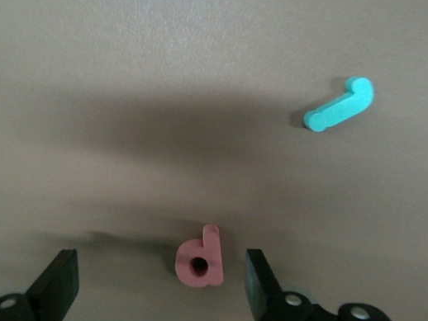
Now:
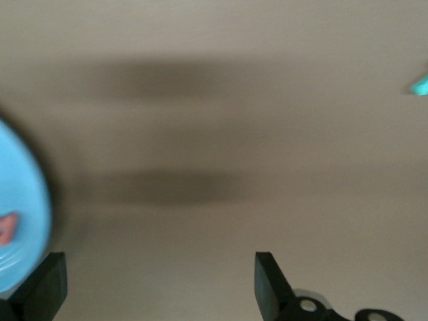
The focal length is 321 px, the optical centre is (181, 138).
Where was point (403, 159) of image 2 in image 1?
[285, 235]
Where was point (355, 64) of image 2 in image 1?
[211, 58]
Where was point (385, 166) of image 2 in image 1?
[254, 240]
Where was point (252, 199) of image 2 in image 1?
[32, 245]
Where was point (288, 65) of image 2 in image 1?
[99, 37]
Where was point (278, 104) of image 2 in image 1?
[79, 98]
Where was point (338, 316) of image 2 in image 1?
on the gripper
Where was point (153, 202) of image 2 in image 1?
out of view
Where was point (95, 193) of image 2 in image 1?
out of view
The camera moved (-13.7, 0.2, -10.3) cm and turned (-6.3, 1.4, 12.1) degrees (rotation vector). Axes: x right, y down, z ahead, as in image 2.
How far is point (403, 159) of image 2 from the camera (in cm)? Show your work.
In image 1: (285, 235)
Lens distortion: small
Without the rotation = (285, 235) rotated by (6.3, -1.4, -12.1) degrees = (288, 175)
Parallax in x = 288 - 403 = -115 px
Pixels from centre = 288 - 181 = 107 px
Depth = (focal length * move right - pixels from centre * move ahead) / parallax = (321 * (-13.7) - 107 * (-10.3)) / (-115) = (-4397.7 - (-1102.1)) / (-115) = -3295.6 / (-115) = 28.7 cm
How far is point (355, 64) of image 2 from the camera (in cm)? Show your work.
In image 1: (211, 58)
Lens distortion: small
Without the rotation = (211, 58) rotated by (6.3, -1.4, -12.1) degrees = (182, 16)
Parallax in x = 182 - 355 = -173 px
Pixels from centre = 182 - 181 = 1 px
Depth = (focal length * move right - pixels from centre * move ahead) / parallax = (321 * (-13.7) - 1 * (-10.3)) / (-173) = (-4397.7 - (-10.3)) / (-173) = -4387.4 / (-173) = 25.4 cm
